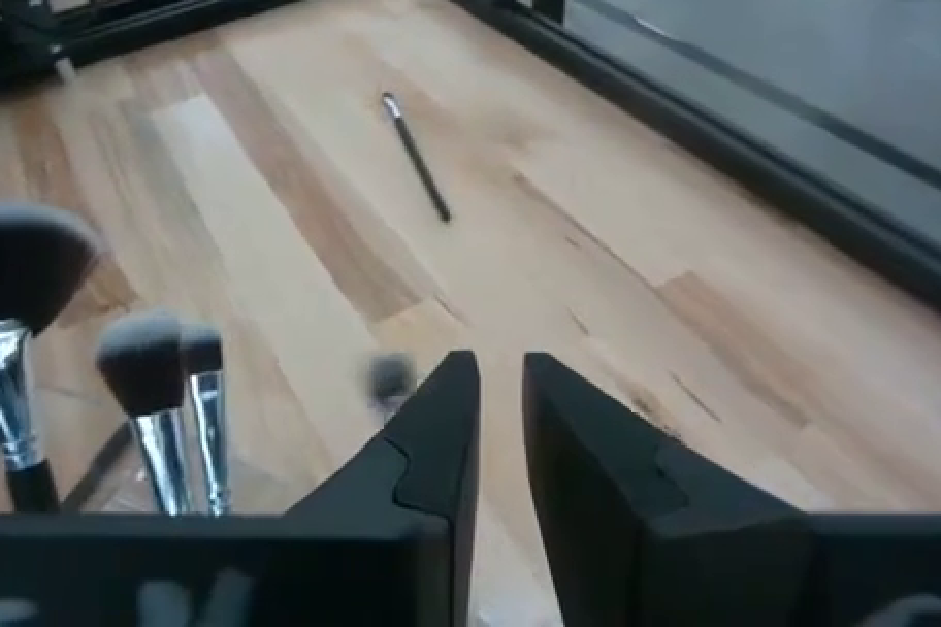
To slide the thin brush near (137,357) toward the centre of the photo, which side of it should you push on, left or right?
Left.
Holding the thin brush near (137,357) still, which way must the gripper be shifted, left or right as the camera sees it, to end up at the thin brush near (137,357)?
Left.
